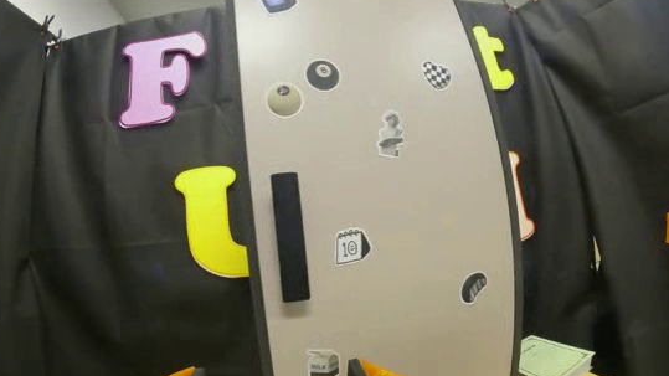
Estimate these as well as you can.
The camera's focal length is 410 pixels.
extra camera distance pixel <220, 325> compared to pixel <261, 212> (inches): 15
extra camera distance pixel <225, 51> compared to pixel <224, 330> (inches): 8
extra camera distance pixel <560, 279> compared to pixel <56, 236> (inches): 6
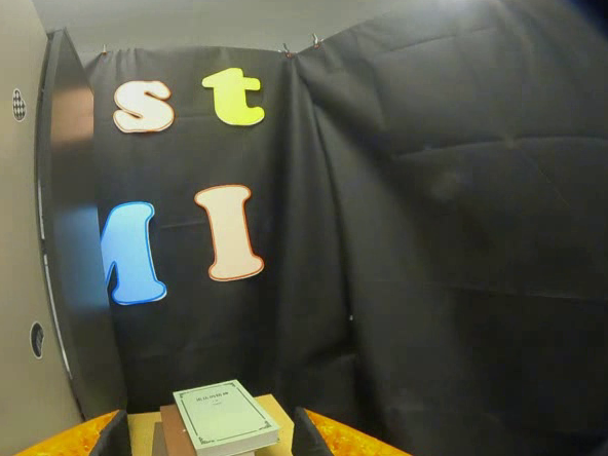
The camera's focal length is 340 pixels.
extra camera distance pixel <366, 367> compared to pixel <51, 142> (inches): 19
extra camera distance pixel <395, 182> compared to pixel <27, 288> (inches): 22
